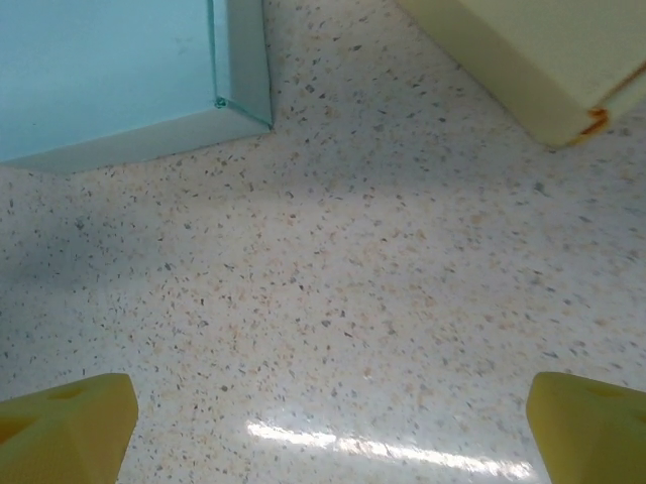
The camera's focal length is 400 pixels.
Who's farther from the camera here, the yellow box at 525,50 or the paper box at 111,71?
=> The paper box
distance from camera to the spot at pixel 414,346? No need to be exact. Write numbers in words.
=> One hundred seventy-eight millimetres
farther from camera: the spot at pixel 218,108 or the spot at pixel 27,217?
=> The spot at pixel 27,217
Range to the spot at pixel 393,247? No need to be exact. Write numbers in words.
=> One hundred eighty millimetres
